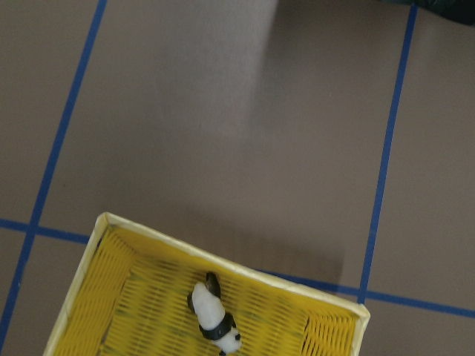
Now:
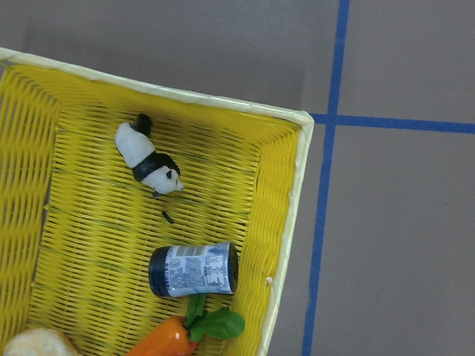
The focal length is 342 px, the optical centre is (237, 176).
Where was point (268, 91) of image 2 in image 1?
[315, 263]
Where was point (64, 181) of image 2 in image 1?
[124, 323]
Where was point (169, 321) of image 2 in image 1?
out of view
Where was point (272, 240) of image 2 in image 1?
out of view
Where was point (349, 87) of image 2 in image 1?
[377, 268]
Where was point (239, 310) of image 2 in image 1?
out of view
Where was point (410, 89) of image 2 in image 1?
[421, 276]
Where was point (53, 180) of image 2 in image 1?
[114, 322]
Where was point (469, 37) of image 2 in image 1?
[462, 243]
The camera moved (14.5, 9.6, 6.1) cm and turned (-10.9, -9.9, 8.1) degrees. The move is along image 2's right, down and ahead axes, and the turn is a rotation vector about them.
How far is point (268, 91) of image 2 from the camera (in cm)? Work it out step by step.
Same point in image 1: (315, 263)
Lens distortion: small
With the camera's turn undone = (315, 263) rotated by (10.9, 9.9, -8.1) degrees = (385, 183)
Parallax in x = 385 − 268 = 117 px
Pixels from centre = 385 − 237 = 148 px
Depth = (focal length × move right − pixels from centre × move ahead) ÷ parallax = (342 × 14.5 − 148 × 6.1) ÷ 117 = (4959 − 902.8) ÷ 117 = 4056.2 ÷ 117 = 34.7 cm
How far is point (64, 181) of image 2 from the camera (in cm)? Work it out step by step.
Same point in image 1: (124, 323)
Lens distortion: small
With the camera's turn undone = (124, 323) rotated by (10.9, 9.9, -8.1) degrees = (207, 256)
Parallax in x = 207 − 64 = 143 px
Pixels from centre = 207 − 237 = -30 px
Depth = (focal length × move right − pixels from centre × move ahead) ÷ parallax = (342 × 14.5 − (-30) × 6.1) ÷ 143 = (4959 − (-183)) ÷ 143 = 5142 ÷ 143 = 36.0 cm
